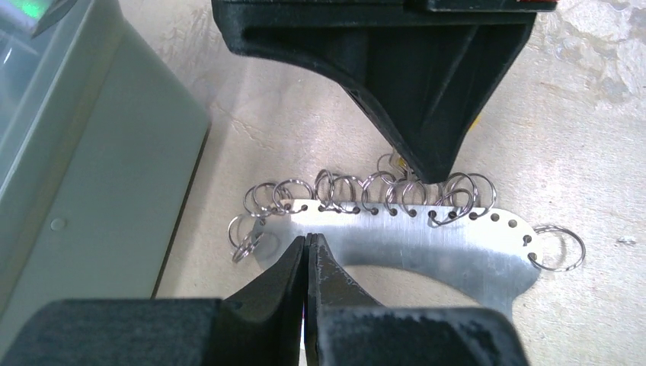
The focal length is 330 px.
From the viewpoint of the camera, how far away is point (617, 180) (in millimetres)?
160

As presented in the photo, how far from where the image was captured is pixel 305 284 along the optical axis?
113 mm

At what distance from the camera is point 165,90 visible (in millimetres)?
175

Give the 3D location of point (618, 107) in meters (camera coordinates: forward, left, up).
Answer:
(0.170, -0.152, 0.041)

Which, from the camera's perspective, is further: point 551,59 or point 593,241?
point 551,59

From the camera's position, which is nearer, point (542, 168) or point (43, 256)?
point (43, 256)

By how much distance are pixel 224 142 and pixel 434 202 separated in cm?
14.1

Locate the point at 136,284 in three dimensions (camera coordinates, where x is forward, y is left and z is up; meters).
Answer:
(0.178, 0.105, -0.054)

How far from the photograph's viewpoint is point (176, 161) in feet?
0.64

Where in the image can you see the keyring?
(440, 223)

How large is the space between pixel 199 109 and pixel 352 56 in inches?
5.69

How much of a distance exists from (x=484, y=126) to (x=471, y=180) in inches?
1.28

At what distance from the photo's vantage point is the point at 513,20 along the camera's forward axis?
103mm

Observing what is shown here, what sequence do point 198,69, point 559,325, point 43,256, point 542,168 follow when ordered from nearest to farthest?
point 43,256 → point 559,325 → point 542,168 → point 198,69

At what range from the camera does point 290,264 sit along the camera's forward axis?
105 mm

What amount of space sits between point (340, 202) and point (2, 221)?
0.464ft

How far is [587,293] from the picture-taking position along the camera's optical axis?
0.15m

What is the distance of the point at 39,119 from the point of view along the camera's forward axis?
0.11 meters
